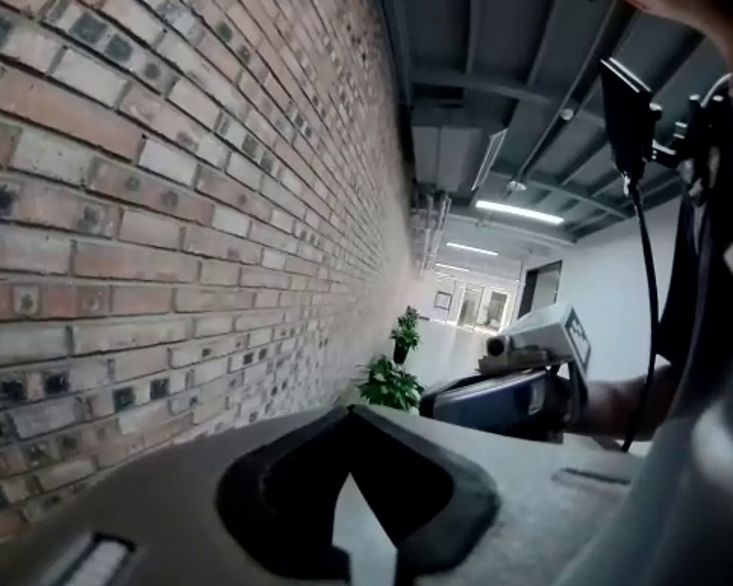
Query: Estimate how far from the lens point x=261, y=161 is. Round it.
Result: 50 cm.
Query: how much farther is point x=403, y=194 compared to point x=358, y=305
Round it.
Result: 100 cm.
Query: Which has the larger depth value, point x=355, y=339 or point x=232, y=177?
Result: Point x=355, y=339.
Query: What's the straight distance from point x=232, y=177 over to point x=355, y=339? Round it.
Result: 166 cm.
Query: What distance separates point x=243, y=187 from the camera? Round it.
Result: 47 cm.
Query: dist point x=449, y=303 to point x=243, y=187? Round it.
Result: 463 cm.
Query: Guess how far point x=449, y=303 is from the lens. Round it.
Result: 462 cm.
